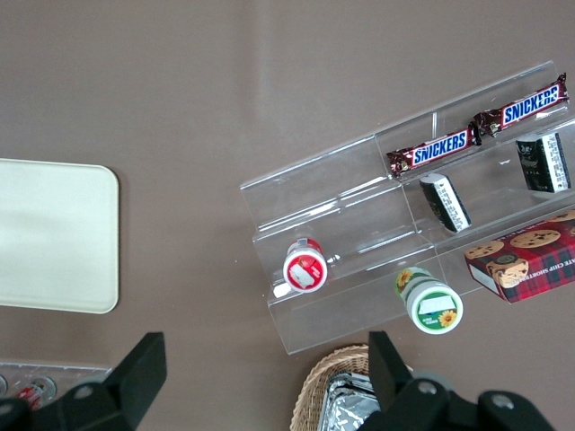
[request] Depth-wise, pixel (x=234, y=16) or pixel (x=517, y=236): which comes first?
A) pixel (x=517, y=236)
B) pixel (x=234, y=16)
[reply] A
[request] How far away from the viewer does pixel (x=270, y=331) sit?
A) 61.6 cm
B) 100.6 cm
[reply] A
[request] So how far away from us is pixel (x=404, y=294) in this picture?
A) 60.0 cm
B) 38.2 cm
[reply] B
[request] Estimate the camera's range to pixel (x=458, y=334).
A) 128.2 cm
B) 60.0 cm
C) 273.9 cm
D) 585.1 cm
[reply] B
